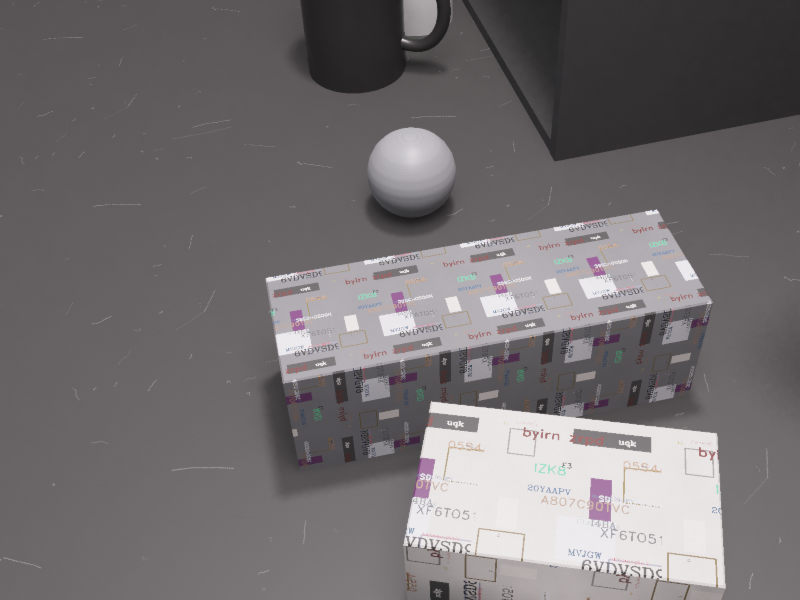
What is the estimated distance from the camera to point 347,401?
1.586 ft

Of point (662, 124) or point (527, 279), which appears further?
point (662, 124)

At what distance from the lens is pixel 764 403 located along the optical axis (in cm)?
53.5

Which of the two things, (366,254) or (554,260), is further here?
(366,254)

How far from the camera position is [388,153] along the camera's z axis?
0.615 meters

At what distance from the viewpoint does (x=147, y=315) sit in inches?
23.58

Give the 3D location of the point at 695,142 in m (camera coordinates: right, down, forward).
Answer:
(0.205, -0.109, 0.693)

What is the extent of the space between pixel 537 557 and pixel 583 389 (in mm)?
130

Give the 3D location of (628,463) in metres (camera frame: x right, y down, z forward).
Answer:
(0.100, 0.071, 0.437)

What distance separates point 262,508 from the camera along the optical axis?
50.2 cm

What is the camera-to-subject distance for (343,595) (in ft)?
1.533

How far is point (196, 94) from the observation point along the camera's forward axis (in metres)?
0.759

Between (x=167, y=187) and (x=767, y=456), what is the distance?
41.7cm

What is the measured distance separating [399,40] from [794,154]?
0.291 m

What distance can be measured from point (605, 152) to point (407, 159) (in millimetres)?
159

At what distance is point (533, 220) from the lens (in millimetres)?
644

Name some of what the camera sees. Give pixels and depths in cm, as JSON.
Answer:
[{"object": "ball", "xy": [411, 172], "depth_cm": 61.0}]

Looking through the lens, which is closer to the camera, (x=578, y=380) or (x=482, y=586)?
(x=482, y=586)
